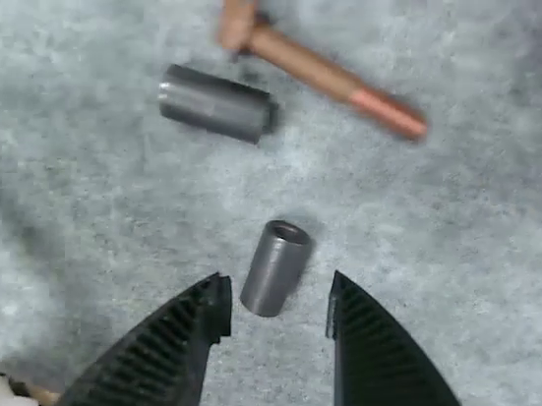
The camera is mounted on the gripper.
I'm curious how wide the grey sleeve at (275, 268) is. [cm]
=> 2.0 centimeters.
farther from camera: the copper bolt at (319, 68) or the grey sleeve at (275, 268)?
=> The grey sleeve.
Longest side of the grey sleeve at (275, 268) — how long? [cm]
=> 3.7 centimeters.
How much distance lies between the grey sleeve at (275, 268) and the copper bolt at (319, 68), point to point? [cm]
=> 7.0 centimeters.
